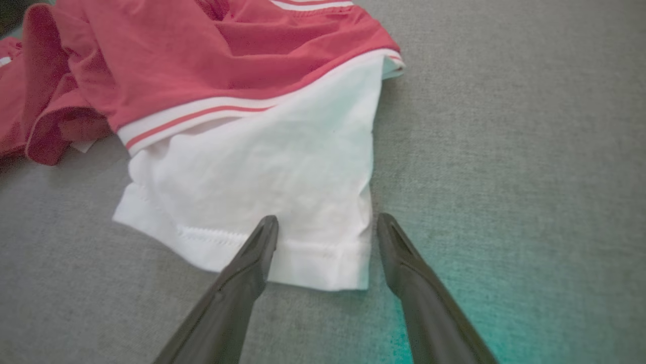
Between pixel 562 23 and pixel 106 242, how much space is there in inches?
12.47

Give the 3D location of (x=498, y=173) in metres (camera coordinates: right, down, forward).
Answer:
(0.078, -0.013, 0.109)

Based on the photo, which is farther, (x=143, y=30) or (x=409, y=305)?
(x=143, y=30)

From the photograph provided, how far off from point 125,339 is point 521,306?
0.159 metres

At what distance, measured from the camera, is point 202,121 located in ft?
0.408

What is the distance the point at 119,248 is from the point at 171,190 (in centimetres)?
4.7

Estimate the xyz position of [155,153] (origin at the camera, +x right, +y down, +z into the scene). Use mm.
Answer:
(-85, -25, 124)

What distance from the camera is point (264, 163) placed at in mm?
106

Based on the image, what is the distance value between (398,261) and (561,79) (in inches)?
5.80

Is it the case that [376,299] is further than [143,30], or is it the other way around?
[143,30]

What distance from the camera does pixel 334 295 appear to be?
0.319ft

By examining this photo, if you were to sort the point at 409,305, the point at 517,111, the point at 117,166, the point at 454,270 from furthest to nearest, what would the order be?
1. the point at 117,166
2. the point at 517,111
3. the point at 454,270
4. the point at 409,305

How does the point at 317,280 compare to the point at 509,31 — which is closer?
the point at 317,280

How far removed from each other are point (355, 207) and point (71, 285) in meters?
0.146

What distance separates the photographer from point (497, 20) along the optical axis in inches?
6.69

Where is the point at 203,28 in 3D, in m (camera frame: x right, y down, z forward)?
(-0.066, -0.095, 0.133)

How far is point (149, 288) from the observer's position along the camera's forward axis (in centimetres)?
11.2

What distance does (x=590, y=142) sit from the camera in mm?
110

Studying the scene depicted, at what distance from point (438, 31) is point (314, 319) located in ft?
0.648

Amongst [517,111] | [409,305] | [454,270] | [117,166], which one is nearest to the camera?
[409,305]

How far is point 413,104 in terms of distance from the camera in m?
0.135

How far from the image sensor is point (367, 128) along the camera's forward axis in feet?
0.343

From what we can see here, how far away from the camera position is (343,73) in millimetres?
106
